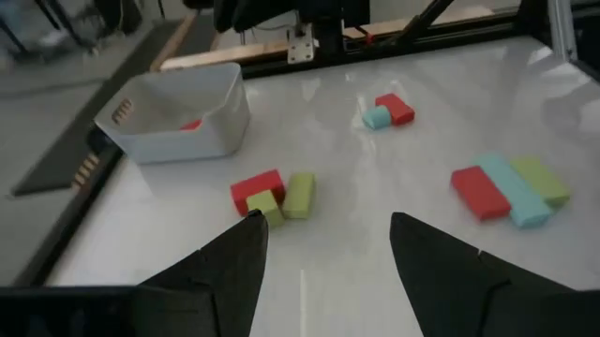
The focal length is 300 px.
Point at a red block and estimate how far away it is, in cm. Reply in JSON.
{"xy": [484, 199], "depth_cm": 31.2}
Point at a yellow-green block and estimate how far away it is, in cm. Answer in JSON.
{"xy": [532, 169], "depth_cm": 32.5}
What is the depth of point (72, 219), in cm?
40.0
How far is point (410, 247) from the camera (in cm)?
9.0
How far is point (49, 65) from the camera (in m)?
3.60
